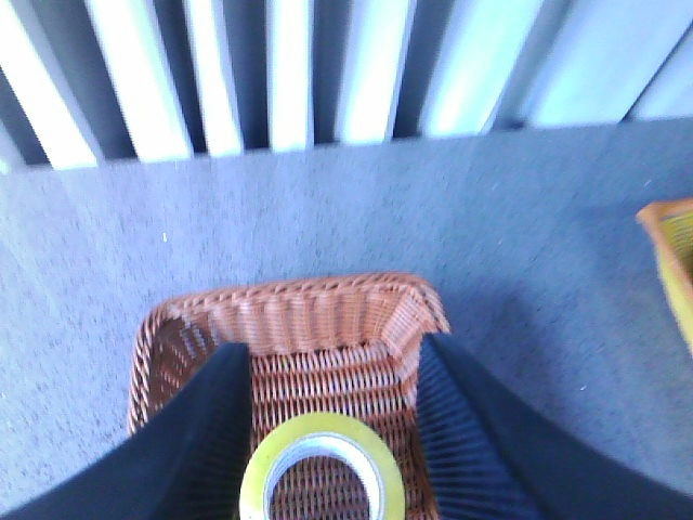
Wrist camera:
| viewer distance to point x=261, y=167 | 0.595 m. |
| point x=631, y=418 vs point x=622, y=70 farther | Point x=622, y=70. |
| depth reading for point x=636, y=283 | 0.541 m. |
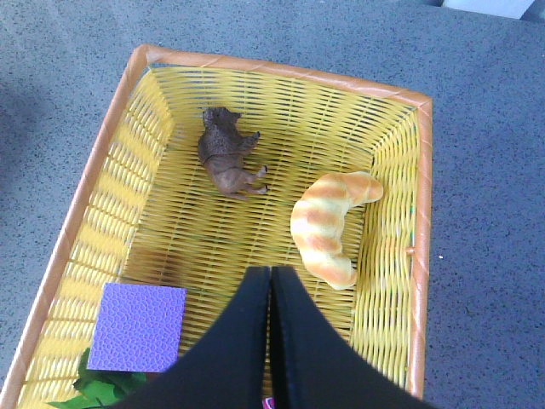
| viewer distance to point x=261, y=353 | 0.073 m. |
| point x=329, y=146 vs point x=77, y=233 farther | Point x=329, y=146. |
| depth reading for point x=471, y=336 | 0.389 m. |
